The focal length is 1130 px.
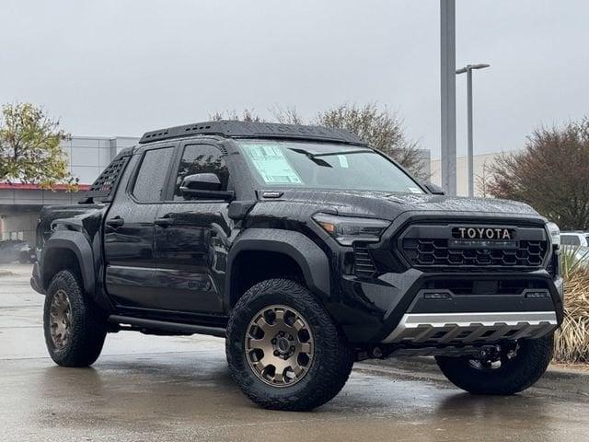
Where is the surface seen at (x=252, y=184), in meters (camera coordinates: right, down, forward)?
(-0.30, -0.26, 8.21)

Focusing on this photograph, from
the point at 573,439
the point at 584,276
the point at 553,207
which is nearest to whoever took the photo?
the point at 573,439

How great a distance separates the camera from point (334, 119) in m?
37.7

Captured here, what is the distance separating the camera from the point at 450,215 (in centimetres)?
739

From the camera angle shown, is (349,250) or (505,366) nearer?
(349,250)

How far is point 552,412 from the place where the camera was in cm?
778

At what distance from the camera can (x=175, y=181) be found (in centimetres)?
911

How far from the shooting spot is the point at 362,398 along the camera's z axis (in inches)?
334

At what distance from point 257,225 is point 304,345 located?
0.96 m

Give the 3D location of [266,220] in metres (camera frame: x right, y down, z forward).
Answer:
(-0.19, 0.00, 7.79)

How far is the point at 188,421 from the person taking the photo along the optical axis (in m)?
7.25

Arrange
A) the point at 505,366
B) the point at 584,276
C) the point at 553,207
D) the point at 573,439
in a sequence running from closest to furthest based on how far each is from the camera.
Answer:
the point at 573,439, the point at 505,366, the point at 584,276, the point at 553,207

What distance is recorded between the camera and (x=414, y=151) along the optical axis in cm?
3875

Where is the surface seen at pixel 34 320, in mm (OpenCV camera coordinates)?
(-3650, 1402, 15828)

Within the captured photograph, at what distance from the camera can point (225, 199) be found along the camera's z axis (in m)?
8.27

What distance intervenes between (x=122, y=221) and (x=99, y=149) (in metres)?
64.9

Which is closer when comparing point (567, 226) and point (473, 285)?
point (473, 285)

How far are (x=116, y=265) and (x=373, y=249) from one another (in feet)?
9.67

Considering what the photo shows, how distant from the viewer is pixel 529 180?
1491 inches

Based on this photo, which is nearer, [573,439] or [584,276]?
[573,439]

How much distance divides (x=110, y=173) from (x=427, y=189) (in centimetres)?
298

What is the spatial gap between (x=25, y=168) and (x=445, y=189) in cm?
2969

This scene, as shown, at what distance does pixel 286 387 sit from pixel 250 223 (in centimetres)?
120
